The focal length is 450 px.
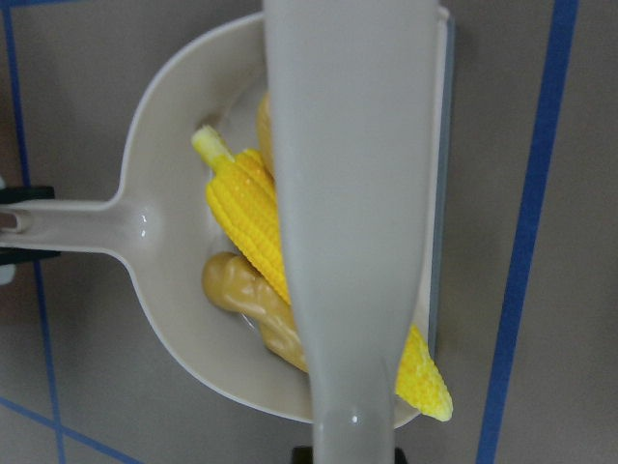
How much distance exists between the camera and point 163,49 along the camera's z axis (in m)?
0.305

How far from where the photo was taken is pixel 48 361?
450 millimetres

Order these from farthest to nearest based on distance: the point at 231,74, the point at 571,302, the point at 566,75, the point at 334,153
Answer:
the point at 231,74 → the point at 571,302 → the point at 566,75 → the point at 334,153

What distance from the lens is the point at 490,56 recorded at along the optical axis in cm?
22.3

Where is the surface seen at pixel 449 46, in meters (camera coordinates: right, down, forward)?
(0.072, -0.095, 0.230)

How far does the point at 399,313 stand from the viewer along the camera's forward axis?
0.342 ft

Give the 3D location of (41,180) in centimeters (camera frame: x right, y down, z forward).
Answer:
(-23.7, -4.4, 39.2)

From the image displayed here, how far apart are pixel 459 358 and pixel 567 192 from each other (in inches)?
4.35

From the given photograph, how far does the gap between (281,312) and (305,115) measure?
19.8cm

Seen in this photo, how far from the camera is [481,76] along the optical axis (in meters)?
0.226

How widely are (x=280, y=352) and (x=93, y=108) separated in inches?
9.26

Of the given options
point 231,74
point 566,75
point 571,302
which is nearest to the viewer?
point 566,75

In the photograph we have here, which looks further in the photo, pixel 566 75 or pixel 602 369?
pixel 602 369

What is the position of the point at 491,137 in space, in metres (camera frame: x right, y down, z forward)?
(0.094, -0.048, 0.231)

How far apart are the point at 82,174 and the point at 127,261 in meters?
0.139

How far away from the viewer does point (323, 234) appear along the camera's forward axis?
0.324ft

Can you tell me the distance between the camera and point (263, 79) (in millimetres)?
270

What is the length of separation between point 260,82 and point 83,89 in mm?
165

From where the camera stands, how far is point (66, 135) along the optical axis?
0.366m

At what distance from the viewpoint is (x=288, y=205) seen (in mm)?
101

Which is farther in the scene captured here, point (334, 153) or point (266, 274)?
point (266, 274)

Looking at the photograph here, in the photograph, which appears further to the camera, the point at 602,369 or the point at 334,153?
the point at 602,369

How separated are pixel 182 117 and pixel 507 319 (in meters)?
0.220
